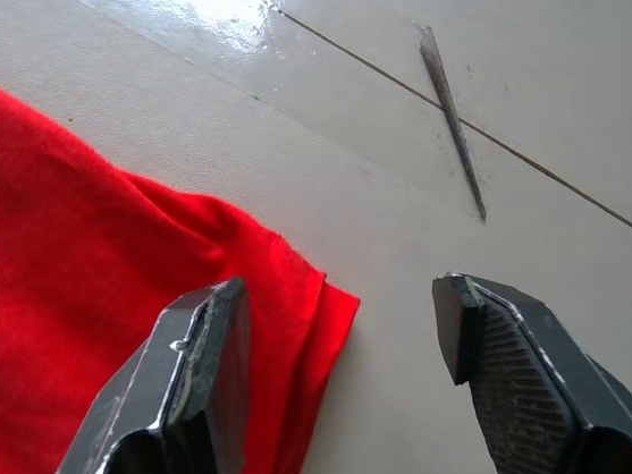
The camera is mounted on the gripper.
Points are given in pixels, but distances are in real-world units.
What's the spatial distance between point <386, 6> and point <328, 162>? The straight-line distance between point <386, 6> and point <328, 162> is 6.6 cm.
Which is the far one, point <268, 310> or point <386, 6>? Out of point <268, 310> and point <386, 6>, the one further from the camera is point <386, 6>.
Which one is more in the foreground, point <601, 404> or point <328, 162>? For point <601, 404> versus point <328, 162>, closer to the camera is point <601, 404>.
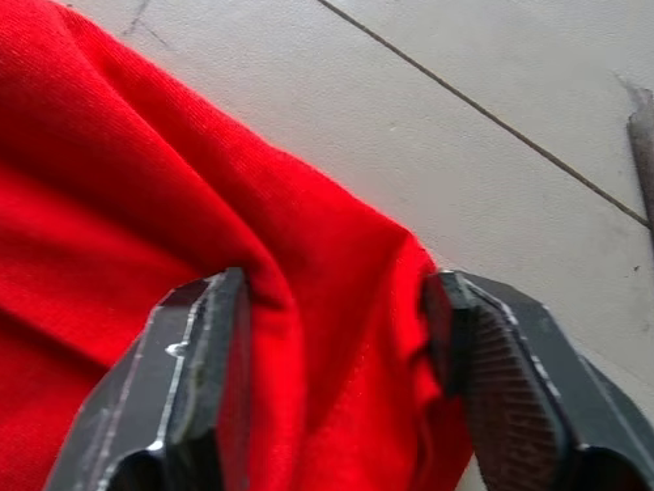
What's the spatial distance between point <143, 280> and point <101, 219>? The straight-line distance between point <143, 280> and point <101, 219> is 1.3 cm.
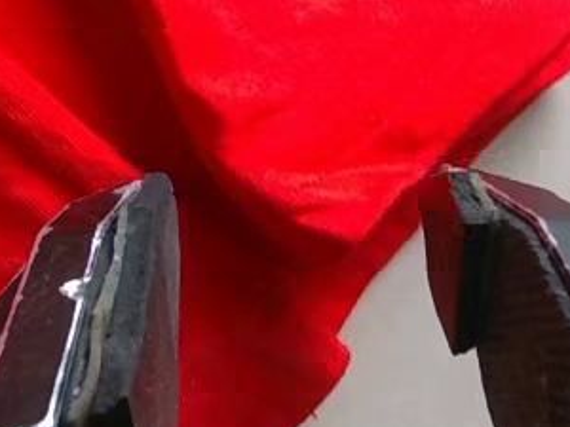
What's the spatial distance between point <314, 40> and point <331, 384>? The straight-line distance between point <314, 40> and point <331, 384> is 5.4 cm.
